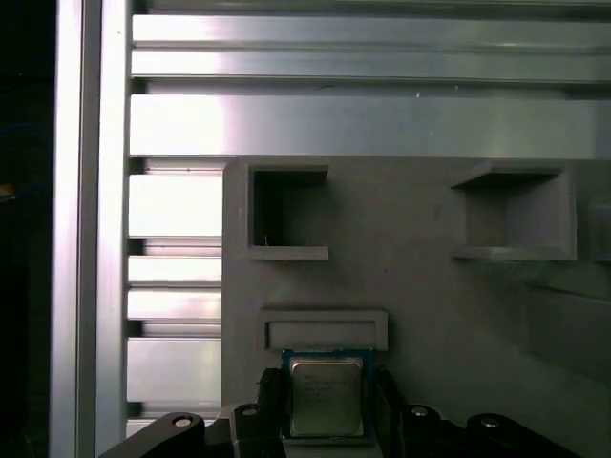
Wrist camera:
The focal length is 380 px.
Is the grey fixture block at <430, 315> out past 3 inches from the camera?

yes

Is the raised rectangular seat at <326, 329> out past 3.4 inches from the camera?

yes

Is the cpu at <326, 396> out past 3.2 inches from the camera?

yes

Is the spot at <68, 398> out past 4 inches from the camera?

yes

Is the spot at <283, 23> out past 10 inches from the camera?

no

